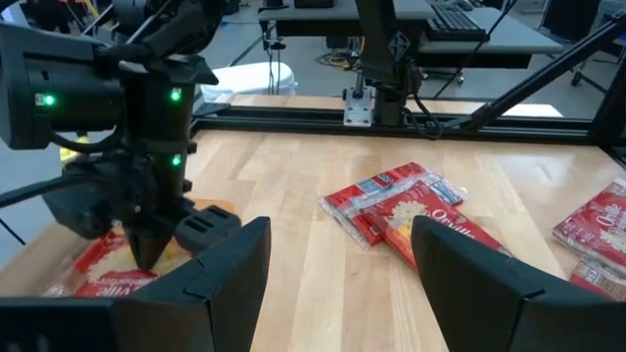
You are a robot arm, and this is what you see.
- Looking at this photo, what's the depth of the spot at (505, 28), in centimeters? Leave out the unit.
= 94.5
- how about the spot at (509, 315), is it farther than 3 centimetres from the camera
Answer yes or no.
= Yes.
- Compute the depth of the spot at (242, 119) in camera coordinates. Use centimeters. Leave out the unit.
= 63.7
